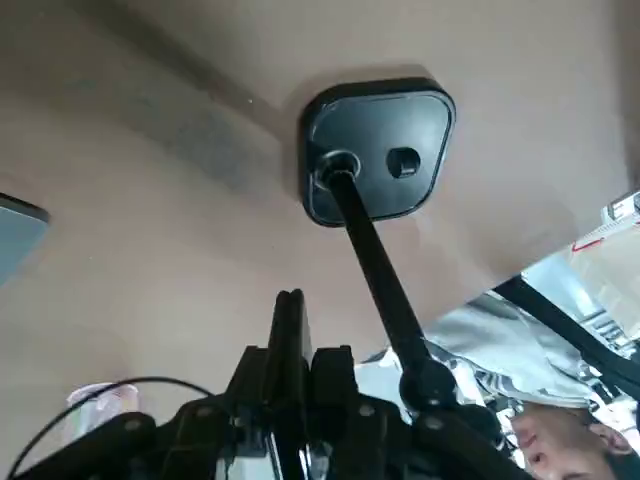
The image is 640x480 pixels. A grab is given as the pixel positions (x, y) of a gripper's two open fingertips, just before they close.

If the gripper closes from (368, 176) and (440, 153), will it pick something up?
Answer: No

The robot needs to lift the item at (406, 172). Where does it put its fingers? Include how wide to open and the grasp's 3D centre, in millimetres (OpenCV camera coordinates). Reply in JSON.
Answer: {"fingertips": [[402, 192], [406, 132]], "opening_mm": 63, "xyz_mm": [67, -65, 316]}

